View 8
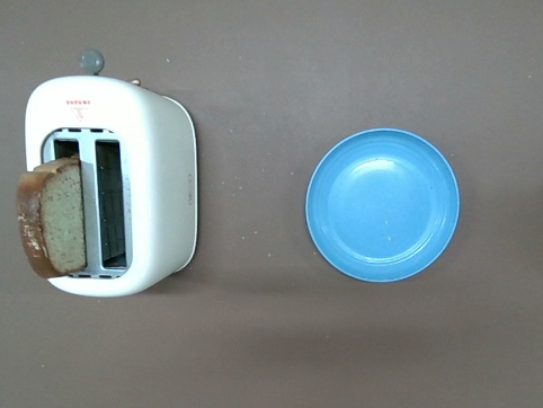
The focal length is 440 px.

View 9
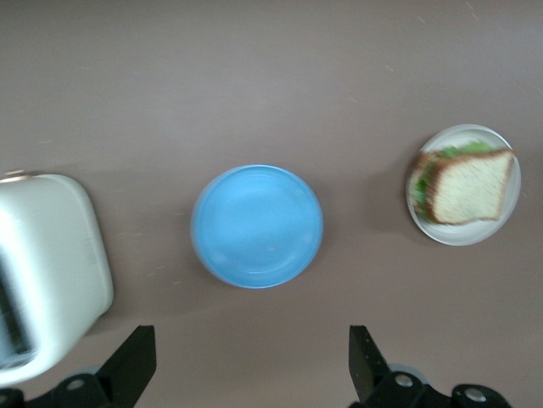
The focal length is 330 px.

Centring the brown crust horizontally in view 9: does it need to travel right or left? left
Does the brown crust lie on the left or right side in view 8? left
